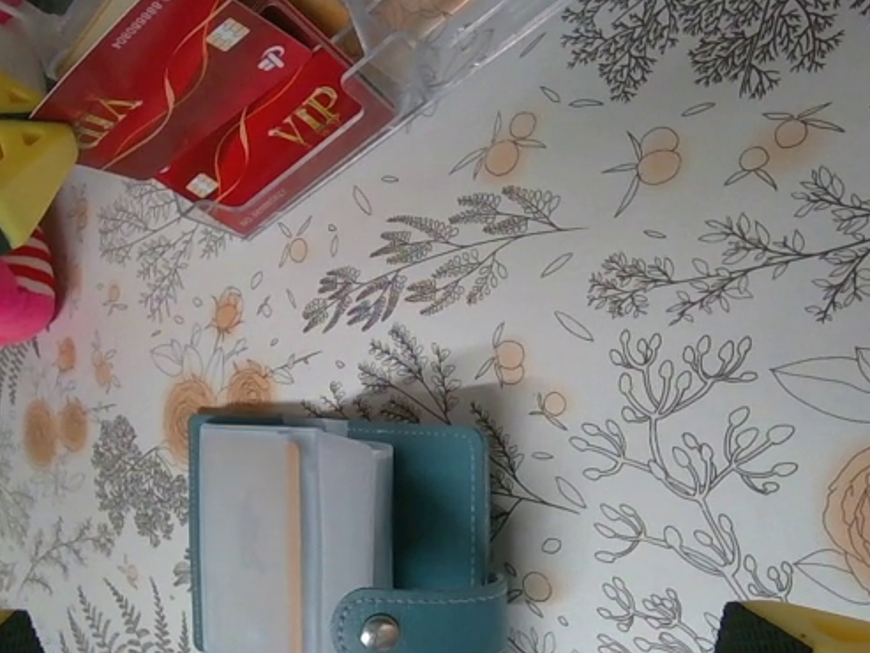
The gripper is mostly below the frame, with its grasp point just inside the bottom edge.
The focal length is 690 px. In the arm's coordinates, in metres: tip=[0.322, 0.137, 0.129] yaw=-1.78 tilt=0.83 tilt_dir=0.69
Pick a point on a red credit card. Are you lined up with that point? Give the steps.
Red credit card: pixel (140, 62)
Going straight down, the gripper lands at: (660, 518)
Gap right in the picture ≈ -0.115 m
Gap up in the picture ≈ 0.130 m
Picture right, in the arm's axes = (cos(yaw), sin(yaw)) = (cos(-1.78), sin(-1.78)) = (-0.208, -0.978)
Picture up, in the arm's axes = (-sin(yaw), cos(yaw)) = (0.978, -0.208)
Move = gap right × picture right + gap up × picture up = -0.115 × (-0.208, -0.978) + 0.130 × (0.978, -0.208) = (0.151, 0.085) m
Goal = tip + move = (0.322, 0.137) + (0.151, 0.085) = (0.473, 0.222) m
Distance to move = √(0.151² + 0.085²) = 0.173 m
Lined up (within 0.02 m)? 0.173 ≥ 0.02, so no
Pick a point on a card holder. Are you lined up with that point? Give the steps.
Card holder: pixel (420, 484)
Going straight down, the gripper lands at: (660, 518)
Gap right in the picture ≈ -0.061 m
Gap up in the picture ≈ 0.008 m
Picture right, in the arm's axes = (cos(yaw), sin(yaw)) = (cos(-1.78), sin(-1.78)) = (-0.208, -0.978)
Picture up, in the arm's axes = (-sin(yaw), cos(yaw)) = (0.978, -0.208)
Move = gap right × picture right + gap up × picture up = -0.061 × (-0.208, -0.978) + 0.008 × (0.978, -0.208) = (0.021, 0.058) m
Goal = tip + move = (0.322, 0.137) + (0.021, 0.058) = (0.343, 0.195) m
Distance to move = √(0.021² + 0.058²) = 0.062 m
Lined up (within 0.02 m)? 0.062 ≥ 0.02, so no
